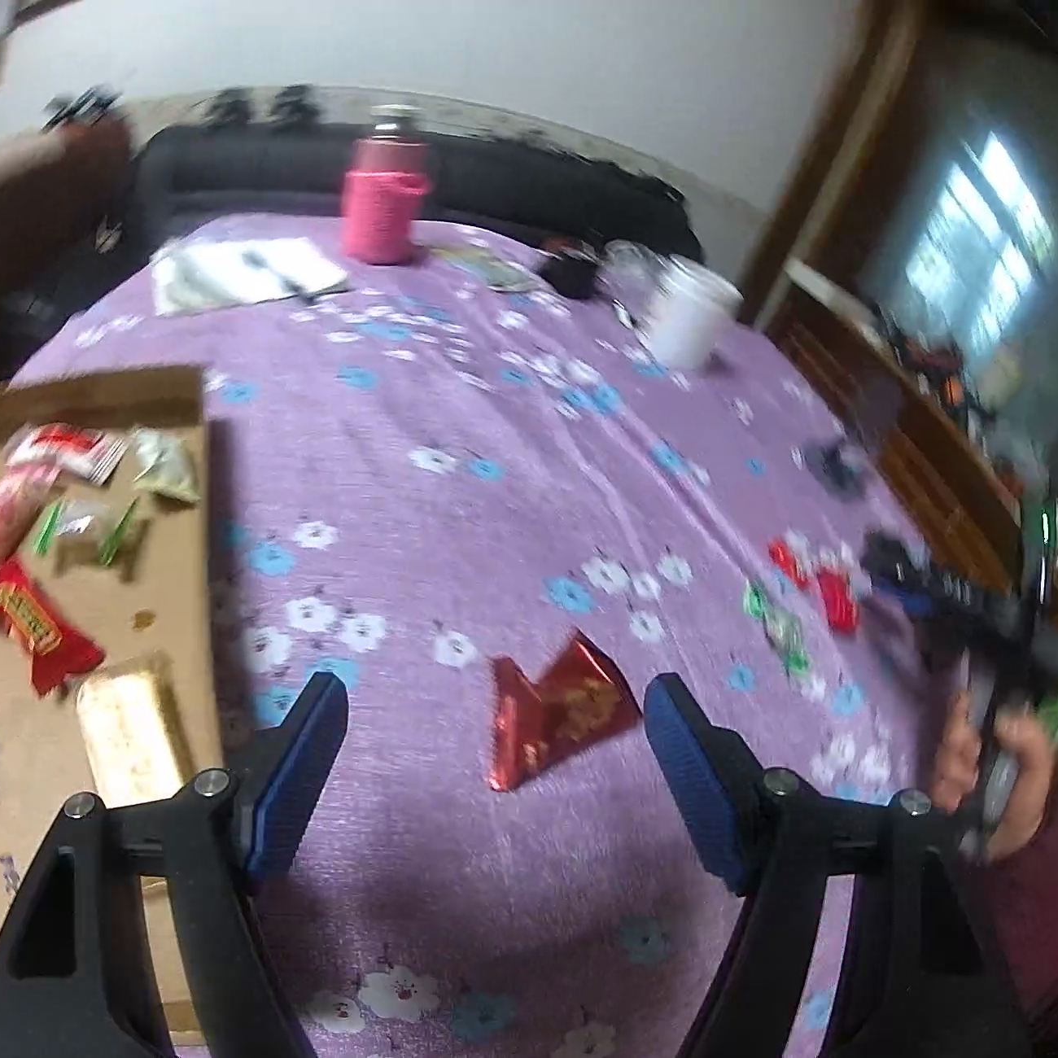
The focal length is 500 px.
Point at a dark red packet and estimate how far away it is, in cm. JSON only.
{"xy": [559, 717], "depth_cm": 18.2}
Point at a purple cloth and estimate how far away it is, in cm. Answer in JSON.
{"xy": [462, 521], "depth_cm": 26.4}
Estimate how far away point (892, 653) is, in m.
0.299
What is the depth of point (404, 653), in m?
0.206
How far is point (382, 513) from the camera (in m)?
0.253
